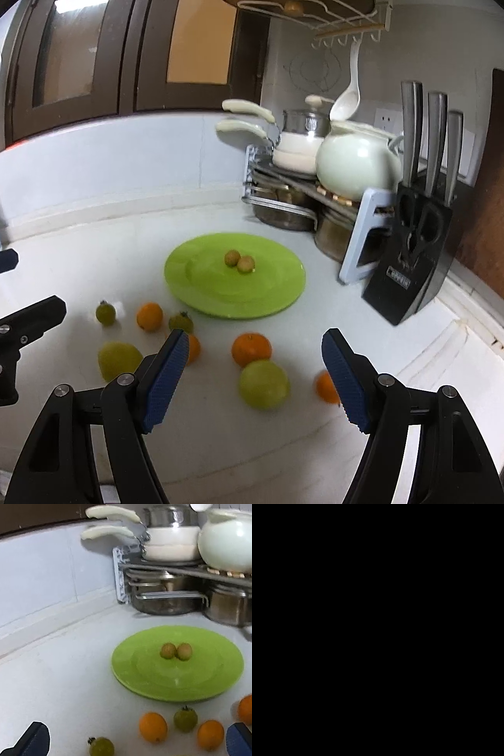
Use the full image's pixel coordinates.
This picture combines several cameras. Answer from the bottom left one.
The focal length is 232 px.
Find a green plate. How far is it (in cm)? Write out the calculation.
Position in the image: (201, 680)
Opposite edges: (111, 664), (244, 664)
Apparent span = 244 − 111 = 133 px
Real span ≈ 21.6 cm
Depth = focal length × real span ÷ apparent span = 232 × 21.6 ÷ 133 = 37.7 cm
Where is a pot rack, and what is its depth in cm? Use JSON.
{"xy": [231, 579], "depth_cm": 39.9}
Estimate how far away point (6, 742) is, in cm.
26.6
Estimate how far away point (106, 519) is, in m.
0.567
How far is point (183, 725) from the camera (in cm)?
26.1
